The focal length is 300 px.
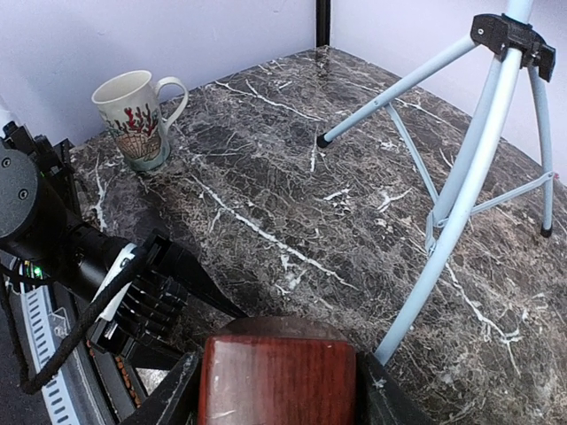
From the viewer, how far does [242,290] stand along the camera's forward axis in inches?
12.53

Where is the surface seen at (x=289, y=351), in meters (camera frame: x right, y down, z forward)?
(0.003, 0.032, 0.066)

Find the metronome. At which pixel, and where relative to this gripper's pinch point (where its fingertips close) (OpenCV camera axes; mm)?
(279, 381), offset (1, -14, -31)

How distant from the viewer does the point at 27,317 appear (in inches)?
11.41

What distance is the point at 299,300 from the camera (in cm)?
30.8

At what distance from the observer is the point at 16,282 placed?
32.3 cm

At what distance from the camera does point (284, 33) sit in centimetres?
71.4

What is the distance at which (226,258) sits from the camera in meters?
0.345

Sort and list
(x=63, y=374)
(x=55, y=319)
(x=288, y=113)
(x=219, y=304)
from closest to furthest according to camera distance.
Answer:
(x=219, y=304) < (x=63, y=374) < (x=55, y=319) < (x=288, y=113)

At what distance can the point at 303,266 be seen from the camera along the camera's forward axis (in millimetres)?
333

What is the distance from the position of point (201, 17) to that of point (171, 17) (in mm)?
71

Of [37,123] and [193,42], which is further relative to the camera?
[193,42]

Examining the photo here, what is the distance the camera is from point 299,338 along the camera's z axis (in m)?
0.075

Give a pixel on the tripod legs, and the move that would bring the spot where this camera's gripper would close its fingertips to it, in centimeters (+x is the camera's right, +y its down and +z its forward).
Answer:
[461,195], offset (12.3, -6.4, 8.3)

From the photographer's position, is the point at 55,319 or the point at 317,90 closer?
the point at 55,319

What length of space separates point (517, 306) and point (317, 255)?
26.1 centimetres

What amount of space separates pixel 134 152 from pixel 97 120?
10.31 inches

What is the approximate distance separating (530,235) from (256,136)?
1.497 ft

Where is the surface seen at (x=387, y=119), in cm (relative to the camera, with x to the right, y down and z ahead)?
(20.2, -16.8, 50.5)
